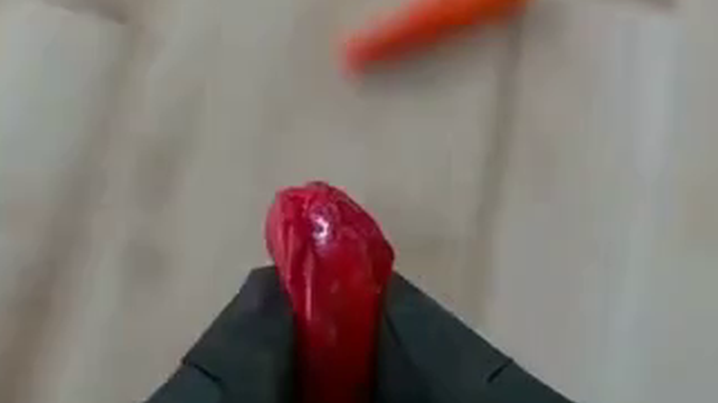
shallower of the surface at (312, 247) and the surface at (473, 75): surface at (312, 247)
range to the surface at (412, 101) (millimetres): 191
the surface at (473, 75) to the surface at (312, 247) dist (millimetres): 114
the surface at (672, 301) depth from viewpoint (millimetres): 187
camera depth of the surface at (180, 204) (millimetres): 175
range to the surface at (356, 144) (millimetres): 185
